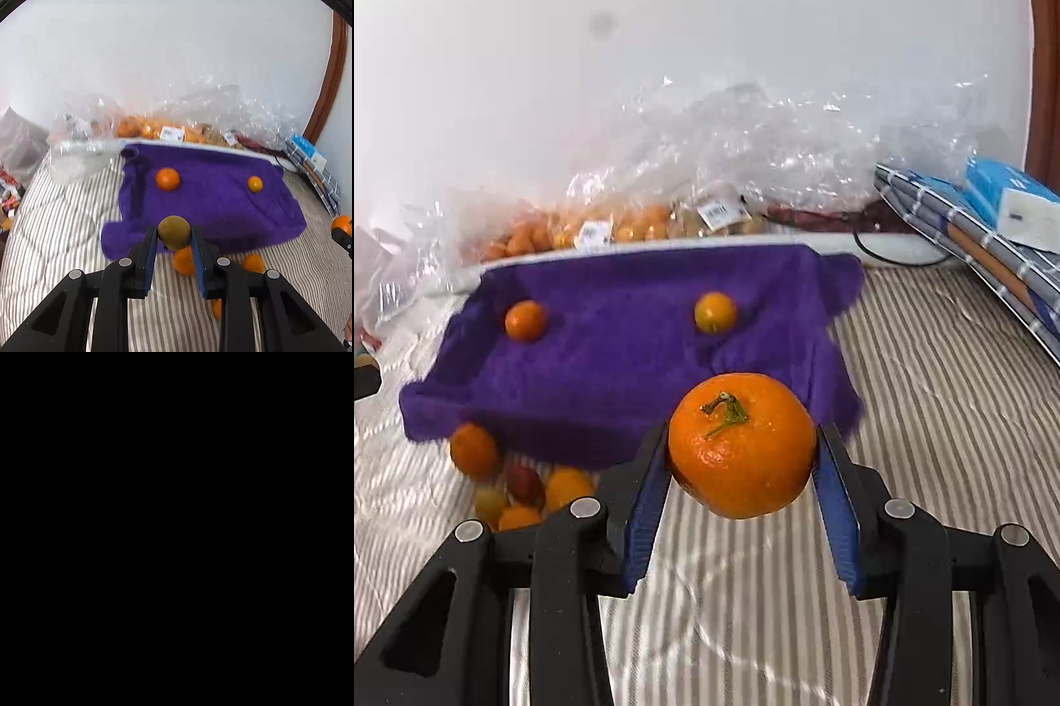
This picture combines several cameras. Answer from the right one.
Who's farther from the camera here, the large orange mandarin at [743, 451] or the blue tissue pack at [1020, 202]? The blue tissue pack
How wide does the hand have to open to take the large orange mandarin at [743, 451]? No need to be exact. Spell it out. Forty millimetres
Give the 3D distance separating the large orange mandarin at [743, 451] and the blue tissue pack at [1020, 202]. No need to be exact. Spell it out. Three hundred eighty-five millimetres
